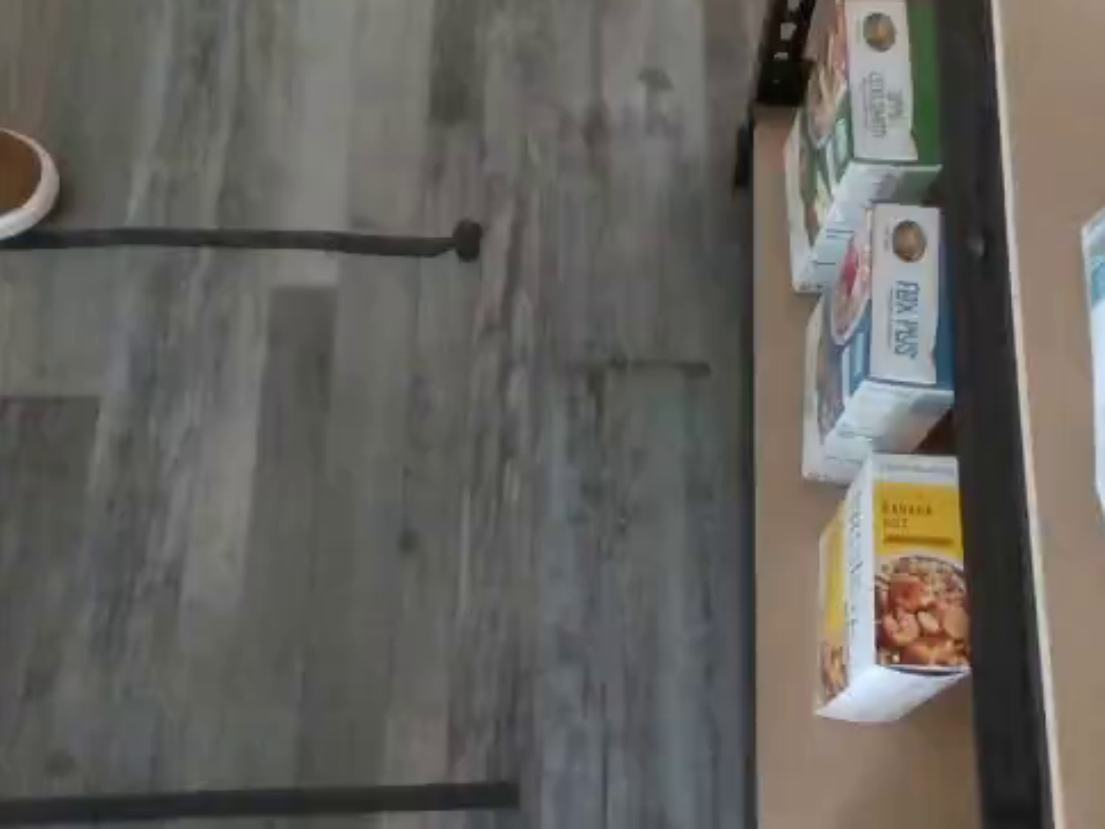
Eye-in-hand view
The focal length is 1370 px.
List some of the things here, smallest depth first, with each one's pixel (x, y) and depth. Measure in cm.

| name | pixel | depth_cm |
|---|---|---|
| yellow and white box | [893, 588] | 81.1 |
| white box | [877, 341] | 85.7 |
| green and white box | [866, 131] | 89.9 |

